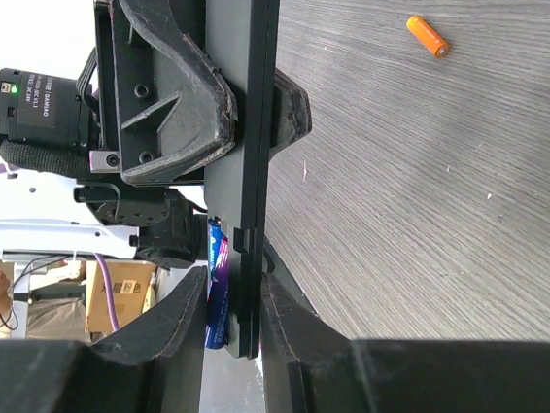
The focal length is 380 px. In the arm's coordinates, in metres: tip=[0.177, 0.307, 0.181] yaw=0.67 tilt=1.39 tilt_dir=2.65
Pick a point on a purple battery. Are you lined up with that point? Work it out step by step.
Purple battery: pixel (218, 295)
Where the gripper would land if it went straight down: (494, 293)
Error right in the image ~ 0.009 m, ignoring height (the point only appears left of the landing spot because of the viewpoint)
Error up in the image ~ -0.008 m
Image right, in the arm's axes = (cos(yaw), sin(yaw)) = (cos(0.67), sin(0.67)) = (0.784, 0.621)
Image up, in the arm's axes = (-sin(yaw), cos(yaw)) = (-0.621, 0.784)
Move = error right * image right + error up * image up = 0.009 * (0.784, 0.621) + (-0.008) * (-0.621, 0.784) = (0.012, -0.001) m
Target = tip + move = (0.177, 0.307) + (0.012, -0.001) = (0.189, 0.306) m
Length of the move = sqrt(0.012**2 + (-0.001)**2) = 0.012 m
Lined up (within 0.02 m)? 0.012 < 0.02, so yes
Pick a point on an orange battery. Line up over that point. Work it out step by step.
Orange battery: pixel (419, 28)
Where the gripper would land if it went straight down: (494, 293)
Error right in the image ~ -0.012 m
Error up in the image ~ 0.186 m
Image right, in the arm's axes = (cos(yaw), sin(yaw)) = (cos(0.67), sin(0.67)) = (0.784, 0.621)
Image up, in the arm's axes = (-sin(yaw), cos(yaw)) = (-0.621, 0.784)
Move = error right * image right + error up * image up = -0.012 * (0.784, 0.621) + 0.186 * (-0.621, 0.784) = (-0.125, 0.138) m
Target = tip + move = (0.177, 0.307) + (-0.125, 0.138) = (0.052, 0.445) m
Length of the move = sqrt((-0.125)**2 + 0.138**2) = 0.186 m
Lined up before the move (within 0.02 m)? 0.186 >= 0.02, so no
